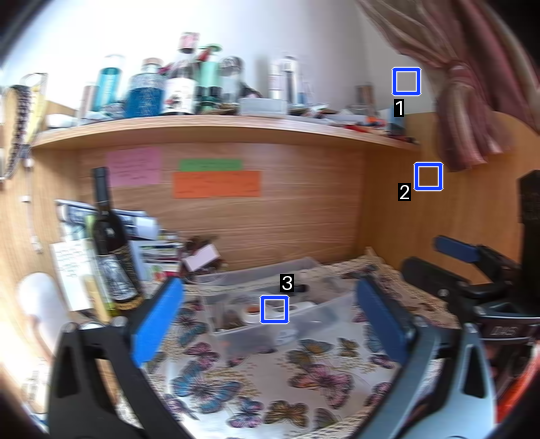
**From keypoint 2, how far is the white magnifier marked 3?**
The vector from keypoint 2 to the white magnifier marked 3 has a length of 42.6 centimetres.

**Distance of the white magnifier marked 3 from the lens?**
The distance from the camera to the white magnifier marked 3 is 35.3 centimetres.

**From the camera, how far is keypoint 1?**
Seen from the camera, keypoint 1 lies at a depth of 38.8 centimetres.

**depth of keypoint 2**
In this image, the depth of keypoint 2 is roughly 35.3 centimetres.

